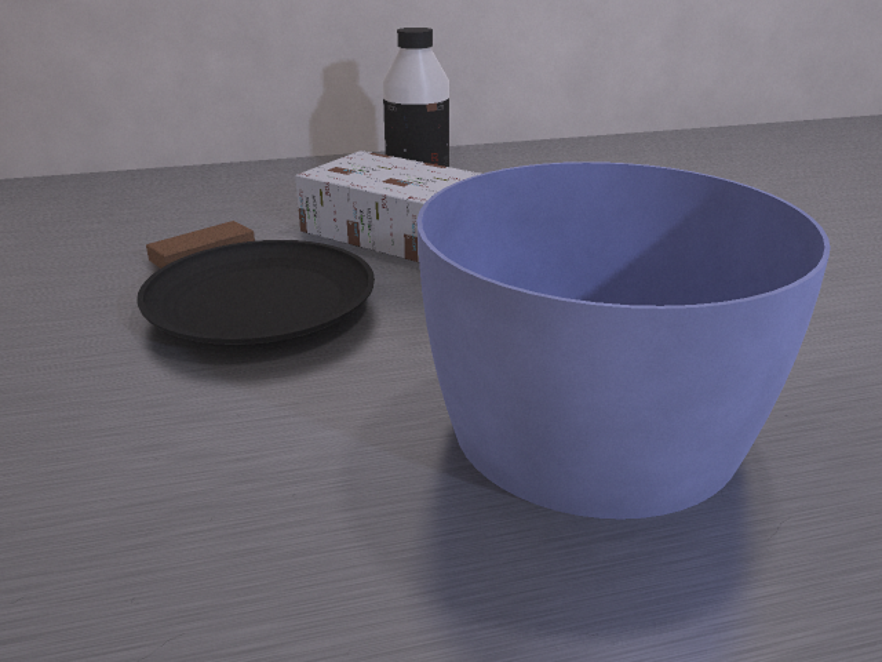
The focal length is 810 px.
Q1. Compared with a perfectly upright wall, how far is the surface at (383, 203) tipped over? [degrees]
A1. 1 deg

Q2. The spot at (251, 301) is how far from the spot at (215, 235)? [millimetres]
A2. 101mm

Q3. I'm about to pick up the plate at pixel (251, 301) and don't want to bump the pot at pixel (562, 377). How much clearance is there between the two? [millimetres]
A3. 88mm

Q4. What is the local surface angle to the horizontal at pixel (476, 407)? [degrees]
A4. 79 deg

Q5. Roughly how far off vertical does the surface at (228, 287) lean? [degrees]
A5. 90 deg

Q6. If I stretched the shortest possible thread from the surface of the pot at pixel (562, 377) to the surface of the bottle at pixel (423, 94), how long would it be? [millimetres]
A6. 276mm

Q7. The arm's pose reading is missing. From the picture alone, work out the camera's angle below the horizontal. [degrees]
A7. 28 deg

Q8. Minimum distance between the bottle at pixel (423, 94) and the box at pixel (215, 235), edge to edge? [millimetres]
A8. 157mm

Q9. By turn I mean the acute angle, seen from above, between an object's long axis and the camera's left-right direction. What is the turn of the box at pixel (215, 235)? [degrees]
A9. 42 deg

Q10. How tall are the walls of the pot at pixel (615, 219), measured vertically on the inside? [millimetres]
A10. 108mm

